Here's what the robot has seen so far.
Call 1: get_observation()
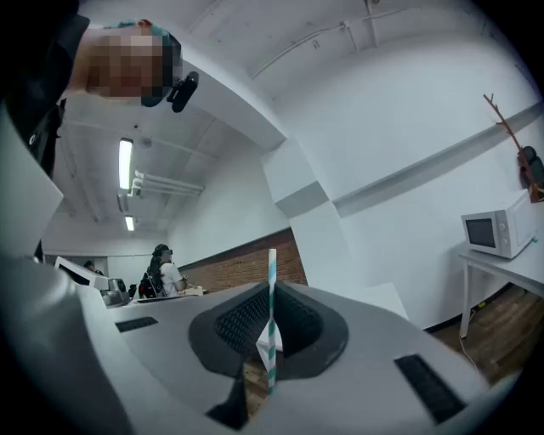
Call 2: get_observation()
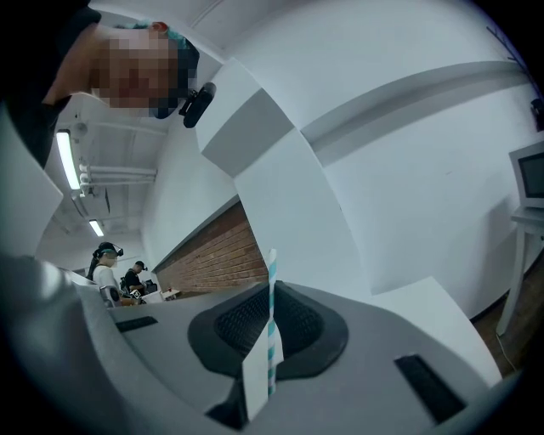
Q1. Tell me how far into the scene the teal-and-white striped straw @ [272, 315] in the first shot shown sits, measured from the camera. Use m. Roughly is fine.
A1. 0.1 m

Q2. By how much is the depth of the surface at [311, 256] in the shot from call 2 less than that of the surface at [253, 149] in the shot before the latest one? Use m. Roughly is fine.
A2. 1.1 m

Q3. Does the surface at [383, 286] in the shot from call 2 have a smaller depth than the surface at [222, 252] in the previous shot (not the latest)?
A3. Yes

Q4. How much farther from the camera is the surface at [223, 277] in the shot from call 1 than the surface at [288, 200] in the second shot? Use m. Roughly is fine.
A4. 1.5 m

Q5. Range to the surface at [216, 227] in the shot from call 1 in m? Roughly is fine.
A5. 2.0 m

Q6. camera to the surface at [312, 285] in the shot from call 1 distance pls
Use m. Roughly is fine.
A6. 1.0 m

